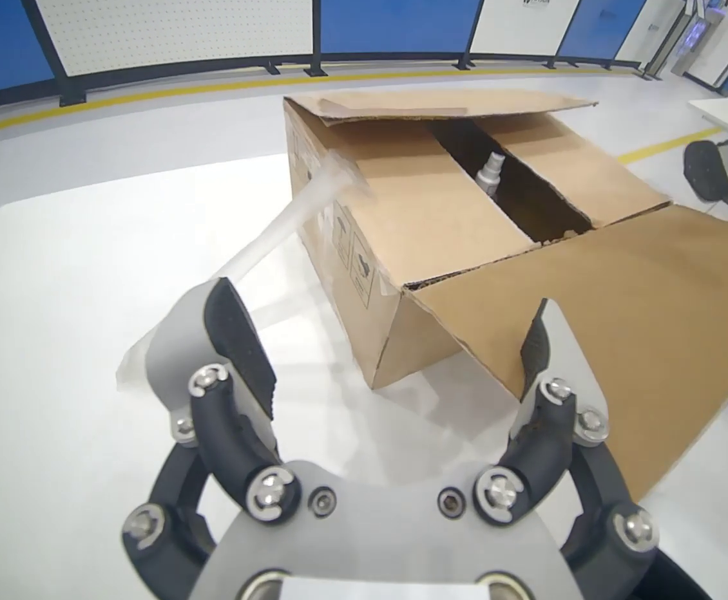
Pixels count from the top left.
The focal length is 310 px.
(1) From where this photo was taken, how far away is point x=299, y=13?
Solution: Around 183.1 centimeters.
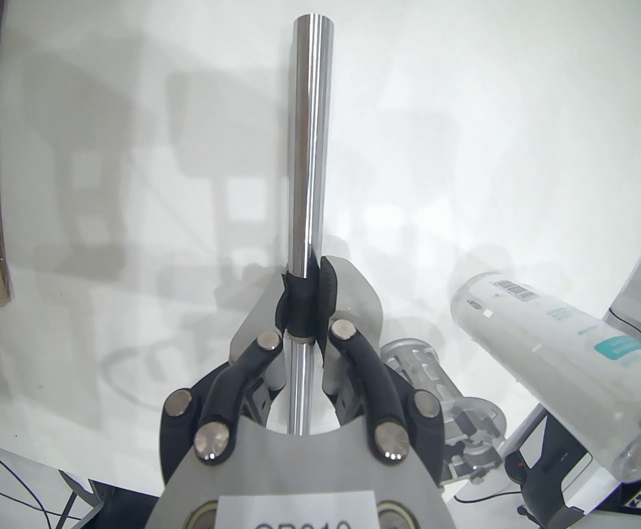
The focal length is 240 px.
(2) From where this photo was taken, how far away is the shiny metal rod at x=306, y=150?
Solution: Around 9.1 centimeters.
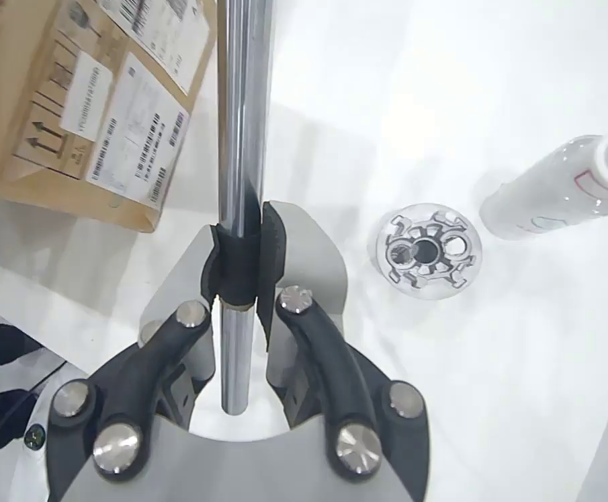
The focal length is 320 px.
(3) From where this photo was taken, how far away is the polished steel rod at x=240, y=58?
Solution: Around 8.1 centimeters.
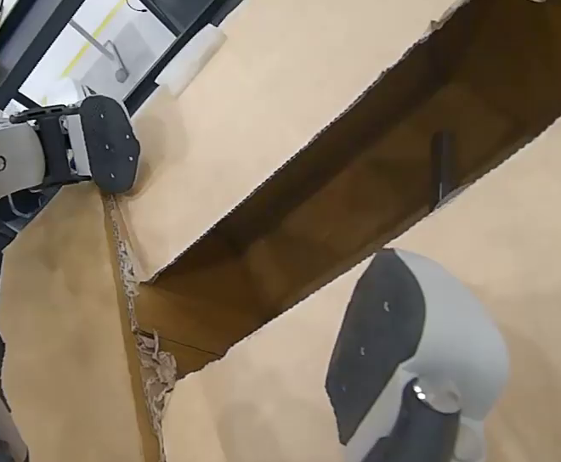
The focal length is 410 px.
(4) From where this photo was taken, how far away is point x=157, y=171?
Solution: Around 25.0 centimeters.
